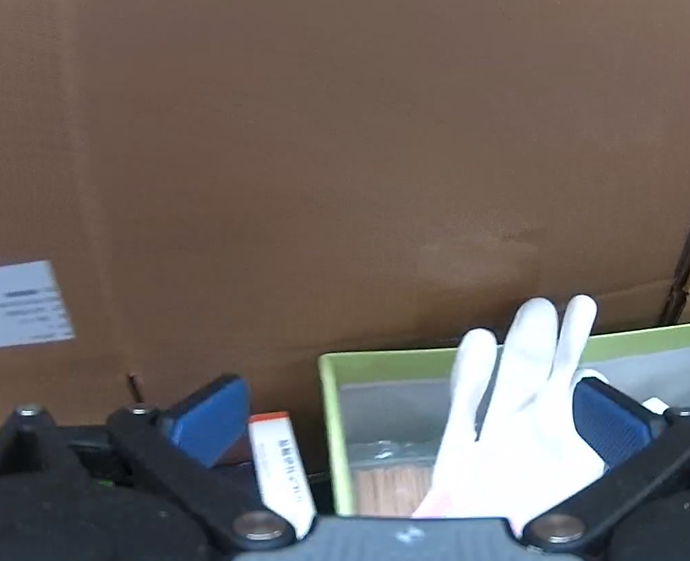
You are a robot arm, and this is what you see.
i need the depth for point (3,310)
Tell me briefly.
Around 18.7 cm.

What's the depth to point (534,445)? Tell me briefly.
Depth: 20.1 cm.

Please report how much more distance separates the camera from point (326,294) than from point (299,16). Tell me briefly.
6.6 cm more distance.

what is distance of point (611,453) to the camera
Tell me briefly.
It's 10.1 cm away.

